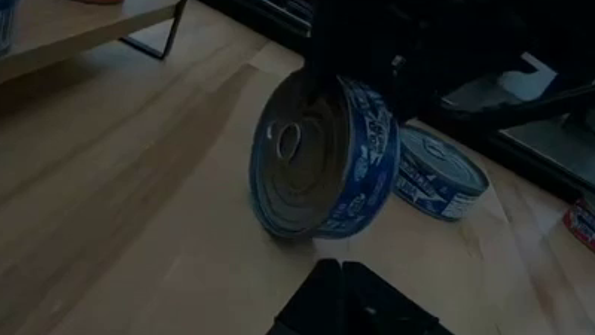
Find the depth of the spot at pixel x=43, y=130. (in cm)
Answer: 23.8 cm.
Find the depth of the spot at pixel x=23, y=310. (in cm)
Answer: 15.4 cm.
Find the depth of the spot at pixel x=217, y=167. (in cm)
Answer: 28.4 cm.
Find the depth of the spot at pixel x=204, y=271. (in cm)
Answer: 20.6 cm.
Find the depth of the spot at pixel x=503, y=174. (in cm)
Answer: 54.7 cm.
